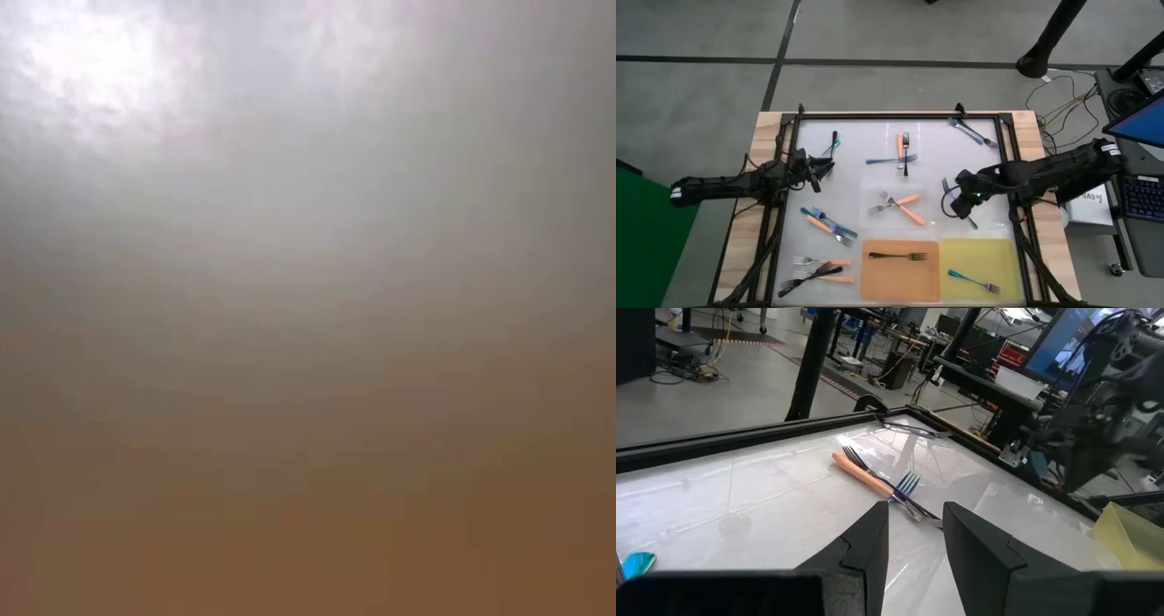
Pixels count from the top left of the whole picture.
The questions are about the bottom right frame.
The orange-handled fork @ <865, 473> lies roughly 0.31m from the fingertips.
